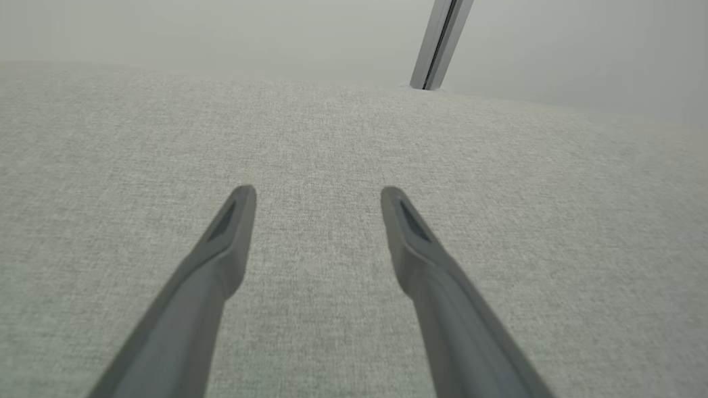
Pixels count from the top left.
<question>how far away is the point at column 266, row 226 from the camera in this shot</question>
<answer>Somewhere near 171 millimetres.</answer>
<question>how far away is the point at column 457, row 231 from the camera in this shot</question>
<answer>Somewhere near 190 millimetres.</answer>
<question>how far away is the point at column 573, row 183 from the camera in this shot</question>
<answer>Somewhere near 244 millimetres.</answer>
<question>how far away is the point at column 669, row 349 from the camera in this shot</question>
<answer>Somewhere near 161 millimetres.</answer>
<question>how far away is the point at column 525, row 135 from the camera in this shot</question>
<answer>Somewhere near 292 millimetres.</answer>
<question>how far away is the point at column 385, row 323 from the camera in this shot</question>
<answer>Somewhere near 146 millimetres.</answer>
